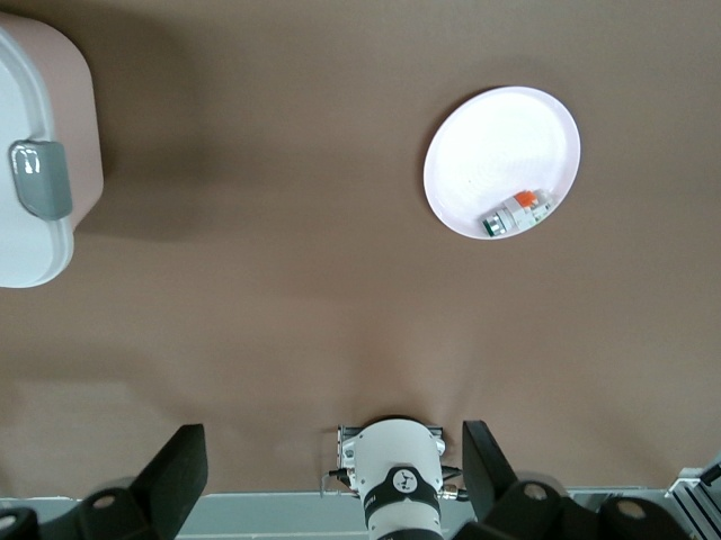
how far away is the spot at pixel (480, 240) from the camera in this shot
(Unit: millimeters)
581mm

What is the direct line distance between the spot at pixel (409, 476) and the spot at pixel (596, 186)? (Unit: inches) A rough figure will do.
20in

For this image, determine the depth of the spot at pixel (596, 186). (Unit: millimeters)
550mm

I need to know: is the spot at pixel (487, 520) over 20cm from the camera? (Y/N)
N

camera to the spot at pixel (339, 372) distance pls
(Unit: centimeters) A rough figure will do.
70cm

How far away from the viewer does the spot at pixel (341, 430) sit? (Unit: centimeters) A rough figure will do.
77cm

